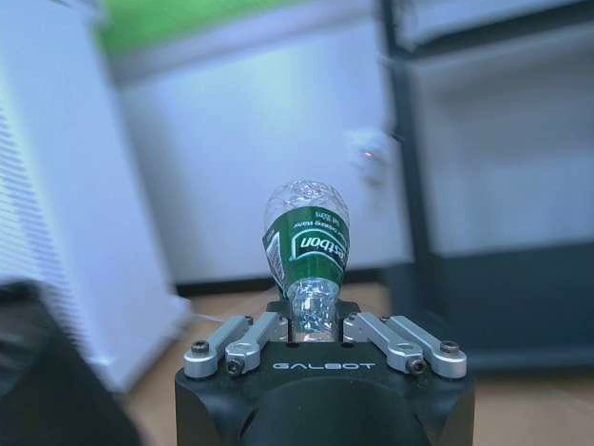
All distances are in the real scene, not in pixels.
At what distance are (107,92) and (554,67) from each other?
1.012 meters

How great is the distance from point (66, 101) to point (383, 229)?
2.598 ft

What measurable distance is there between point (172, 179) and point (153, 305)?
0.391 metres

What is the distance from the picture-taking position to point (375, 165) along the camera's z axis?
0.971 m

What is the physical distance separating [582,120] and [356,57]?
539 millimetres

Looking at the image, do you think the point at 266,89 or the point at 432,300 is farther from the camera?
the point at 266,89

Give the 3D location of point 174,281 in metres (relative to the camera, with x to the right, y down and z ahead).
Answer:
(-0.385, 0.186, 1.165)

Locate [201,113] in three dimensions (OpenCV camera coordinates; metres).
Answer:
(-0.256, -0.296, 1.003)

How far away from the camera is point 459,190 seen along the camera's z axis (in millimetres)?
956

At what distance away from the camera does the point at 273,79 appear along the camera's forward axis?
94.3 centimetres

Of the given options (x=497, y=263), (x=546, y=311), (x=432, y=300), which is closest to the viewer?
(x=546, y=311)

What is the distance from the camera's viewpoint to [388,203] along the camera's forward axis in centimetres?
99.7

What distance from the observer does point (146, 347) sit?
80.2 cm

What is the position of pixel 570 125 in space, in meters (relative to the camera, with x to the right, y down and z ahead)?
(0.636, -0.228, 0.865)

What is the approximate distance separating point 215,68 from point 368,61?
38.9 centimetres

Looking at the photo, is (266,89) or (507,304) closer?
(507,304)

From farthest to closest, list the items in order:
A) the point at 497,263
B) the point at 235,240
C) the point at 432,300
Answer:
the point at 235,240
the point at 497,263
the point at 432,300

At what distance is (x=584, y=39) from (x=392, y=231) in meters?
0.595

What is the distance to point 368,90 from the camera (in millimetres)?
915

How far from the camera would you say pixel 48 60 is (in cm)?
69.1

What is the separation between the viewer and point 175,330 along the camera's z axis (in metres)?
0.938

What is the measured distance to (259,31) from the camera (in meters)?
0.913

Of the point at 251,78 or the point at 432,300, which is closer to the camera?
the point at 432,300
